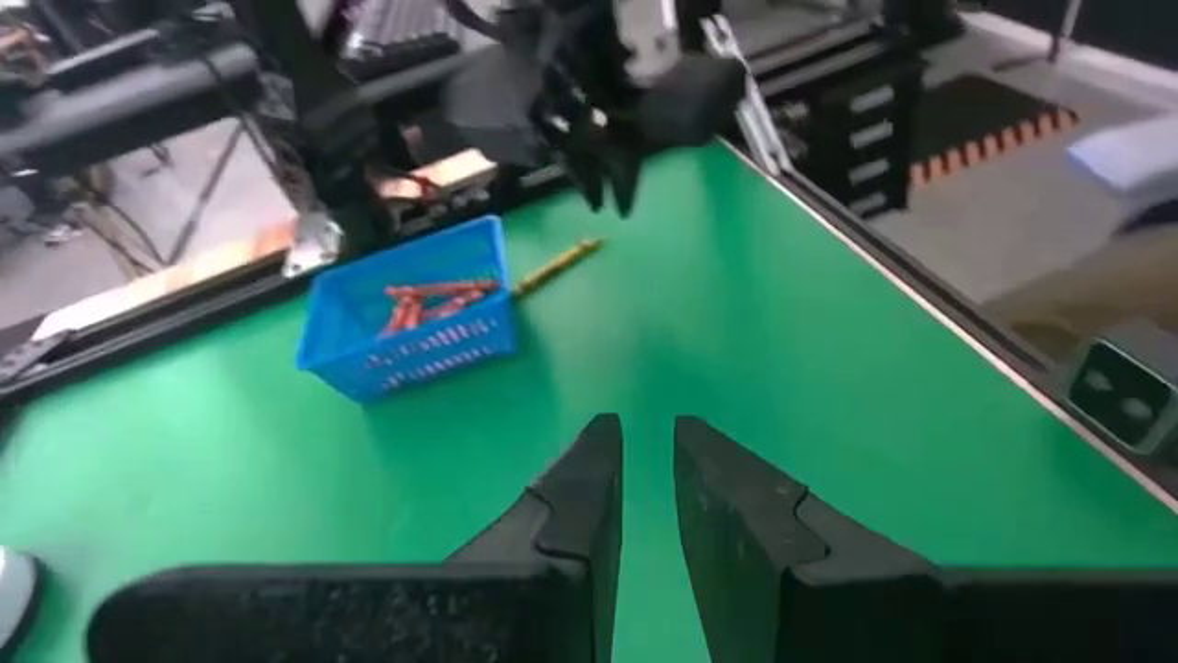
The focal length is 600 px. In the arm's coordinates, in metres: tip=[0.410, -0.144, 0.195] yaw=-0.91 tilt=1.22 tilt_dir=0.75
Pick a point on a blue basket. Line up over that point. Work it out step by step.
Blue basket: pixel (365, 361)
Spot straight below the gripper: below the picture
Gap right in the picture ≈ -0.206 m
Gap up in the picture ≈ 0.224 m
Picture right, in the arm's axes = (cos(yaw), sin(yaw)) = (cos(-0.91), sin(-0.91)) = (0.614, -0.790)
Picture up, in the arm's axes = (-sin(yaw), cos(yaw)) = (0.790, 0.614)
Move = gap right × picture right + gap up × picture up = -0.206 × (0.614, -0.790) + 0.224 × (0.790, 0.614) = (0.050, 0.300) m
Goal = tip + move = (0.410, -0.144) + (0.050, 0.300) = (0.460, 0.156) m
Length of the move = √(0.050² + 0.300²) = 0.304 m
Lined up before the move (within 0.02 m)? 0.304 ≥ 0.02, so no
